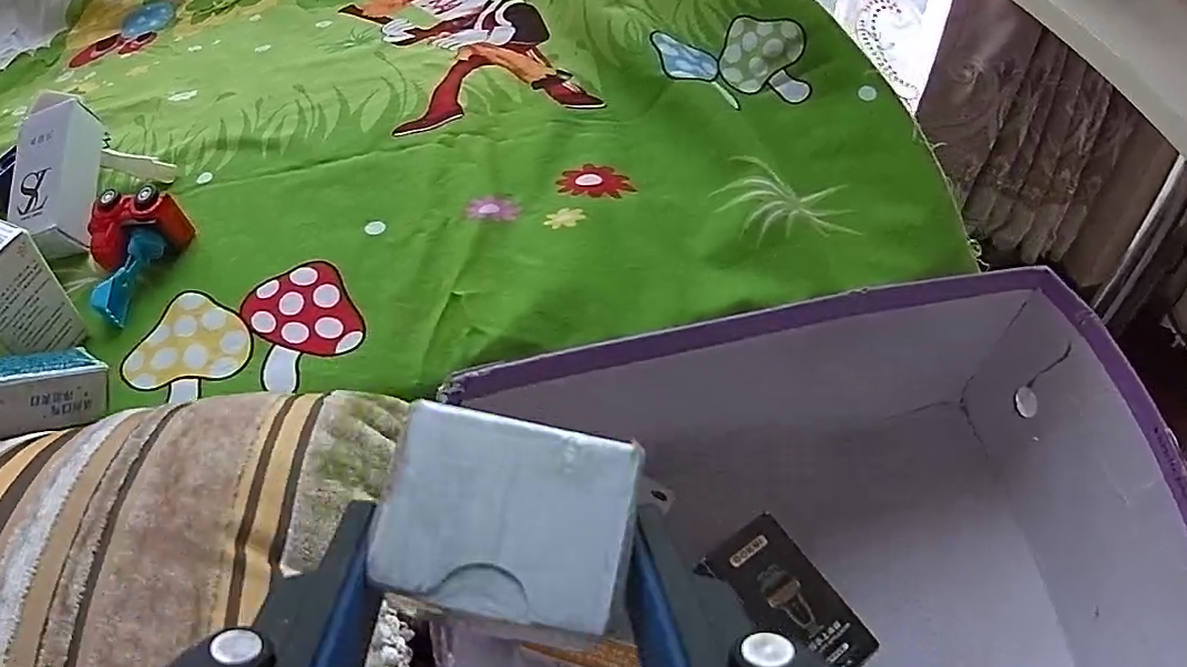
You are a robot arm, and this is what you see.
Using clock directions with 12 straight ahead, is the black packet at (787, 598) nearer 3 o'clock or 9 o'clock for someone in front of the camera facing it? 9 o'clock.
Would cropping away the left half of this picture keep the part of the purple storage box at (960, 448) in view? Yes.
